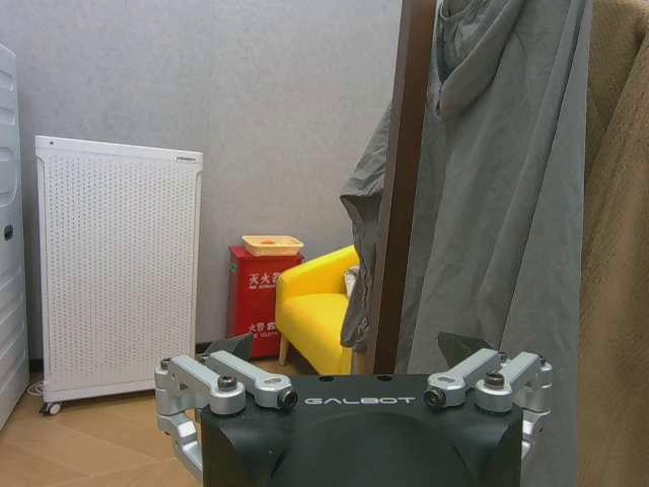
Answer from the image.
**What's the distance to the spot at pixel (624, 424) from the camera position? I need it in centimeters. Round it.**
Approximately 39 centimeters.

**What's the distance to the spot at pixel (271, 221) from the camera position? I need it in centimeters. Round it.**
Approximately 221 centimeters.

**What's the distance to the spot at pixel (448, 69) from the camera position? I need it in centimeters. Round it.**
Approximately 65 centimeters.

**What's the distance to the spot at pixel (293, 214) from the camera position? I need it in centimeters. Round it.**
Approximately 226 centimeters.

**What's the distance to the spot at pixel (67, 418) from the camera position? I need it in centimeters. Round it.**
Approximately 161 centimeters.

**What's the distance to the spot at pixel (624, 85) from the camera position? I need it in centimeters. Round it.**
Approximately 48 centimeters.

